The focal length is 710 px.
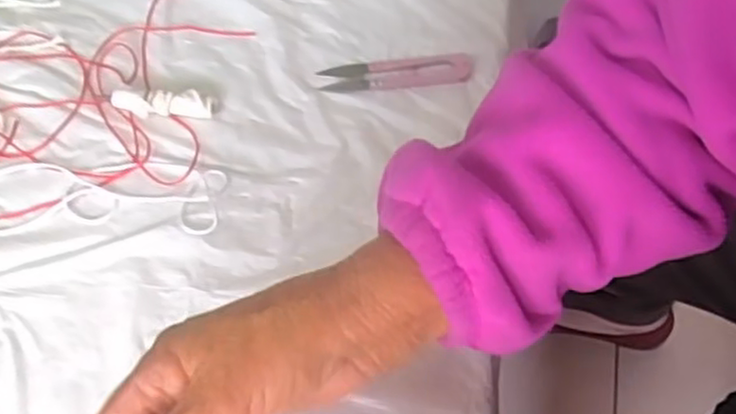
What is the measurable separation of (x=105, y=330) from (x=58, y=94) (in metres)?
0.177

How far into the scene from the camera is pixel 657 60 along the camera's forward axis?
0.993 ft

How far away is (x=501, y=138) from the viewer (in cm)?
30.3

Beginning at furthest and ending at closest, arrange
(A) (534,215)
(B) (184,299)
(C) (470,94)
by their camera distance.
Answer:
(C) (470,94), (B) (184,299), (A) (534,215)

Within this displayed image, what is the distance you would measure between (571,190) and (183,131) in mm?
284

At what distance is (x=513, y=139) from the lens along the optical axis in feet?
0.987

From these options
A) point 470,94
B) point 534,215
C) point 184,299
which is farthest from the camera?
point 470,94

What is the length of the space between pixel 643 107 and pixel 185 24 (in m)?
0.349

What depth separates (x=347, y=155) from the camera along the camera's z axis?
468 millimetres

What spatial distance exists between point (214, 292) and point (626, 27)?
27.4 cm

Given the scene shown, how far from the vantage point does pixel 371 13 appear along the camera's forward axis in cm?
51.8

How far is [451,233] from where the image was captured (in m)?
0.291

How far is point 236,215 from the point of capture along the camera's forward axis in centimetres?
45.7

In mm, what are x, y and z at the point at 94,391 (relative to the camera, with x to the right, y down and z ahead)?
(-153, 105, 420)

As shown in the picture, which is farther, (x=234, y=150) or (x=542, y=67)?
(x=234, y=150)

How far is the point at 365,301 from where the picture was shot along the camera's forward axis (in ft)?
0.965

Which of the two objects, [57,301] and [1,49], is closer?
[57,301]

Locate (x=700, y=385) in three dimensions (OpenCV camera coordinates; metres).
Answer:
(0.380, 0.203, 0.776)

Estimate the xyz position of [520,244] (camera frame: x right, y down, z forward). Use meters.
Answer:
(0.064, 0.015, 0.290)

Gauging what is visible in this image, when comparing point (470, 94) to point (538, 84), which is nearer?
point (538, 84)

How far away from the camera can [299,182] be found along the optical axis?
463mm

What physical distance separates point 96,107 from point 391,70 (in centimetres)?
20.1

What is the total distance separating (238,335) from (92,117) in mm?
277
